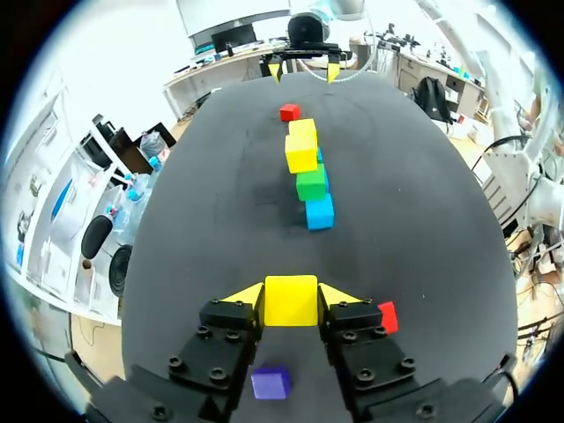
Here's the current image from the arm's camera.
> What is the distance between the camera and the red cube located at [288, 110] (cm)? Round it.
Around 34 centimeters.
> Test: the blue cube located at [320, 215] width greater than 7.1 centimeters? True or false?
false
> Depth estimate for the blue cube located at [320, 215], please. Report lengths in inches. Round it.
Around 8 inches.
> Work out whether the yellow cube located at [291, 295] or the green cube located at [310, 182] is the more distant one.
The green cube, I'd say.
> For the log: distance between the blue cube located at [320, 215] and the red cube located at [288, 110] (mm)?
roughly 257 millimeters
